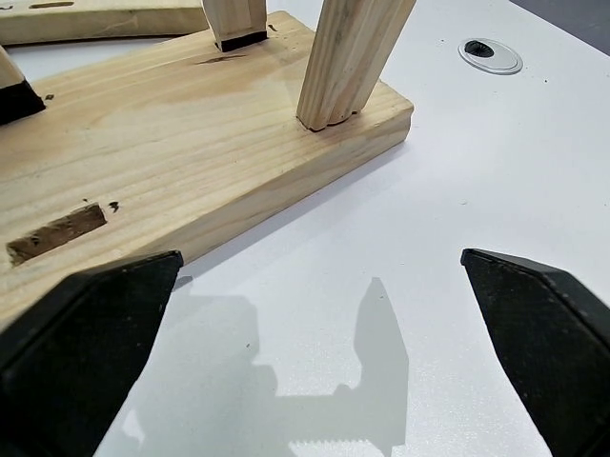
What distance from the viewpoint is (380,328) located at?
136mm

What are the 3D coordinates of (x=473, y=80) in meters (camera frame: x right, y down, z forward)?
(0.131, -0.136, 0.243)

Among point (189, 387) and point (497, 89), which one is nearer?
point (189, 387)

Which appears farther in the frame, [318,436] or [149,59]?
[149,59]

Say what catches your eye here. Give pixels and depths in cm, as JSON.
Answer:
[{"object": "small round grommet", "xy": [490, 55], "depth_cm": 26.4}]

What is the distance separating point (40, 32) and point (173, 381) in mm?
280

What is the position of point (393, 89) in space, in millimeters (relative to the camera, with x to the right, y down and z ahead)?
(50, -99, 189)

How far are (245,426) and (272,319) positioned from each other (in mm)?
42

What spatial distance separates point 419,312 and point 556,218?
111mm

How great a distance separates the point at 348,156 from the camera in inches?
6.74

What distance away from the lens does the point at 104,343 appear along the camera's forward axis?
0.07 metres

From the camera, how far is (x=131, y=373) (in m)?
0.07

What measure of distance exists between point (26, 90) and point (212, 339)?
0.16m

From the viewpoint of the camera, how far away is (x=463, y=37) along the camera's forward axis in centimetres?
28.0

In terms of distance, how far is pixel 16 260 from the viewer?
0.371 feet

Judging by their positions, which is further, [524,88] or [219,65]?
[524,88]

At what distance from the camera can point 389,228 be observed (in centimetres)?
16.4

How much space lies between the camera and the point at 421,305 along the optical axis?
0.14 metres
